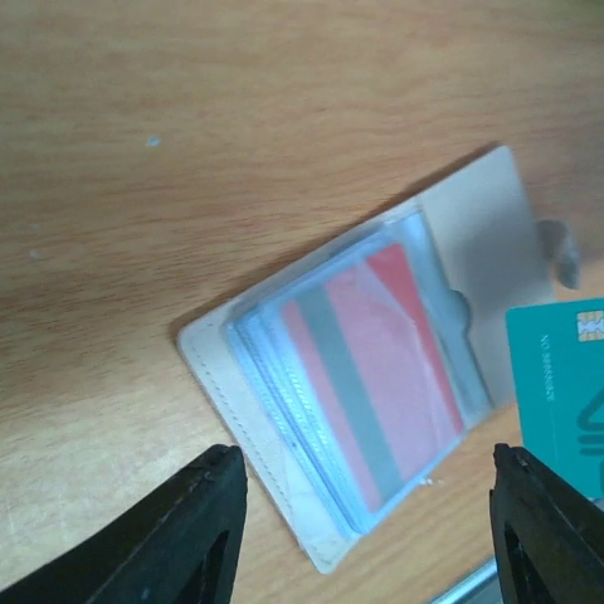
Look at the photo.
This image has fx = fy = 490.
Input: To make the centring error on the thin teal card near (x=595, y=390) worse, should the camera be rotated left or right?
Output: Left.
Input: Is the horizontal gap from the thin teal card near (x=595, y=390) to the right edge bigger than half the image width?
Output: No.
